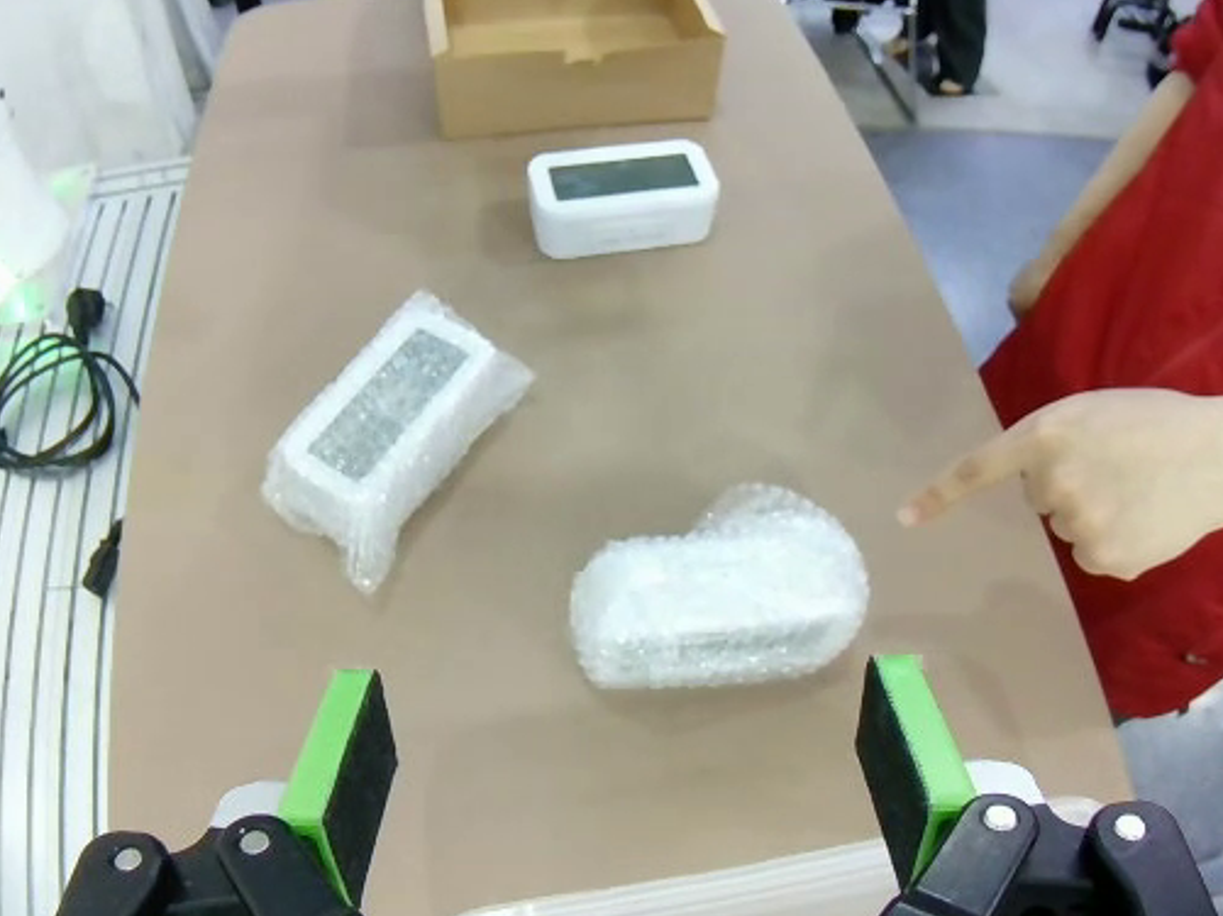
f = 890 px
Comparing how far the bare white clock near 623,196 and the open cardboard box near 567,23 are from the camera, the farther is the open cardboard box.
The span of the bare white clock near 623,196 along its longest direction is 0.14 m.
